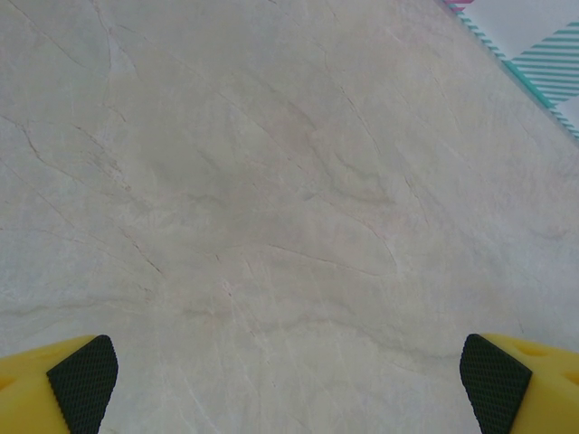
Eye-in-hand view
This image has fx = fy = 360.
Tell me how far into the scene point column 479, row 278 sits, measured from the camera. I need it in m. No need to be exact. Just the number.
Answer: 0.34
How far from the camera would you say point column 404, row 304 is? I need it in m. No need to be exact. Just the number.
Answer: 0.31
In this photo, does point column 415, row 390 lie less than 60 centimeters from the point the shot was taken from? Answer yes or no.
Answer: Yes
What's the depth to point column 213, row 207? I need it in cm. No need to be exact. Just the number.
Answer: 26
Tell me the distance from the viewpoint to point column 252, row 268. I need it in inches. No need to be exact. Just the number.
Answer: 10
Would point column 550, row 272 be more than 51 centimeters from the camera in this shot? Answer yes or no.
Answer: No
